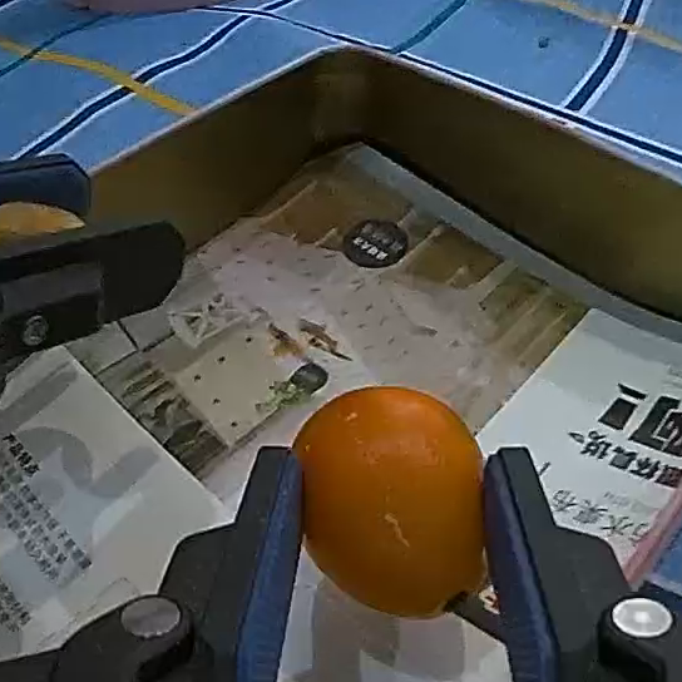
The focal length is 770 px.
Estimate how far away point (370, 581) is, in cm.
11.6
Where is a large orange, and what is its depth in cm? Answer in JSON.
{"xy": [388, 463], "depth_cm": 11.8}
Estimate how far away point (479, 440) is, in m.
0.17
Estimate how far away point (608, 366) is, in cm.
18.6
